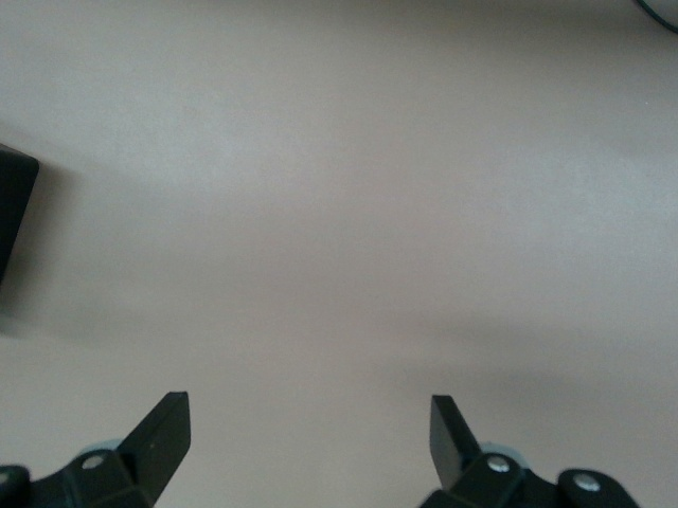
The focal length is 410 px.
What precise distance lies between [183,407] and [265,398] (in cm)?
44.8

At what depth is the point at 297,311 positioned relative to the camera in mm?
557

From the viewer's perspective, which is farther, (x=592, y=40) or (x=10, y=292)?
(x=10, y=292)

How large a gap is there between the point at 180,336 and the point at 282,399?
0.543 feet

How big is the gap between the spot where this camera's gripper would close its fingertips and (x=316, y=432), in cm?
44.7

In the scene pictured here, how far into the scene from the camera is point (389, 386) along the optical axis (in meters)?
0.563

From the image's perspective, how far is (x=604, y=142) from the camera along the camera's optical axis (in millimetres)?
534

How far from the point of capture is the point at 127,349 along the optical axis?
1.855ft

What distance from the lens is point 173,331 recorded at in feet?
1.846

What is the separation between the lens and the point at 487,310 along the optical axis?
0.554 m

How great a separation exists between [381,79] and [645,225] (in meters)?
0.401

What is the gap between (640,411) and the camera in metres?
0.561

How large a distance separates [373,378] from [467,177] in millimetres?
300

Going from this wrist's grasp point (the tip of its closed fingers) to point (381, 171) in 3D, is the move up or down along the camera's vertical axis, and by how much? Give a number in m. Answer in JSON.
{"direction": "up", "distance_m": 0.170}

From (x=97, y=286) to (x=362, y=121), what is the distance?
42.4 centimetres

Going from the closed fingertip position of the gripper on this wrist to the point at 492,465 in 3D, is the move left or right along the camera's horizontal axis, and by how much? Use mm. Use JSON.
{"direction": "right", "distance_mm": 50}

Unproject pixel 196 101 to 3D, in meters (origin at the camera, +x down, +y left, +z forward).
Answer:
(-0.204, 0.192, 0.538)

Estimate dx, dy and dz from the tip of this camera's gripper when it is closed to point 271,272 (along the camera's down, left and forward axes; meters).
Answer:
(-0.037, 0.084, 0.390)

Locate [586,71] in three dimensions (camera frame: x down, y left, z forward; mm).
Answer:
(-239, -318, 527)

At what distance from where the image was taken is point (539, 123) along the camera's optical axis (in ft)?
1.750

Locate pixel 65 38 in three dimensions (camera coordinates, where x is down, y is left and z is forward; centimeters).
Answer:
(-28.6, 36.4, 53.5)

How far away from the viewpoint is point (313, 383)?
0.565 m

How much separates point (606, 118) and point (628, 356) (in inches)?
12.69
